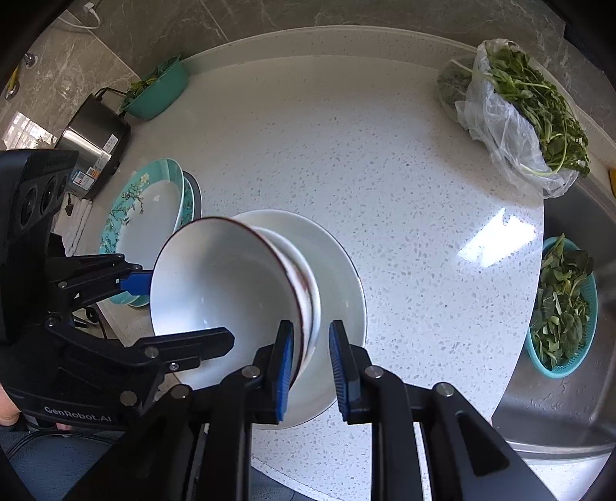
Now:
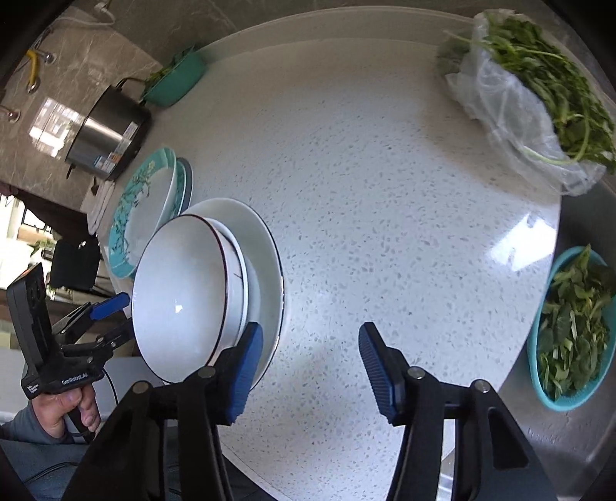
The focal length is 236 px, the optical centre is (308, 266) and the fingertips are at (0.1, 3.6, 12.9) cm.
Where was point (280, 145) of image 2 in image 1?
[297, 159]
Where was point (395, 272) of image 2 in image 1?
[429, 273]
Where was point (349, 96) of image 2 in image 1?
[360, 114]
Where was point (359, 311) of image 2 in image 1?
[403, 310]
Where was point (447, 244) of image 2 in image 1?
[466, 246]
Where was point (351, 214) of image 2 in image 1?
[384, 225]
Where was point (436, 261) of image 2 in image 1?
[459, 260]
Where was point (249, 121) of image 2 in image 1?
[255, 134]
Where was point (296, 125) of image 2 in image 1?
[311, 140]
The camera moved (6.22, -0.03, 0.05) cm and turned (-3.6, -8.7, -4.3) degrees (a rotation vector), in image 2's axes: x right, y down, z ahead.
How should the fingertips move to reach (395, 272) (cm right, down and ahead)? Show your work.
Same point in image 1: (429, 273)
Lens distortion: too large to triangulate
Depth: about 15.5 cm
Right of the camera: about 6.0 cm
Down from the camera: about 0.4 cm
Offset = (right, down, depth) - fingertips = (6.0, 0.4, 15.5) - (0.1, 3.6, 12.9) = (5.9, -3.2, 2.6) cm
Would closing now pinch that exact spot? no
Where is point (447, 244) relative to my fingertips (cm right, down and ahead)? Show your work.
Same point in image 1: (466, 246)
Lens distortion: too large to triangulate
Depth: about 14.3 cm
Right of the camera: about 9.7 cm
Down from the camera: about -1.5 cm
Offset = (right, down, depth) - fingertips = (9.7, -1.5, 14.3) - (0.1, 3.6, 12.9) = (9.6, -5.1, 1.4) cm
Would closing now pinch that exact spot? no
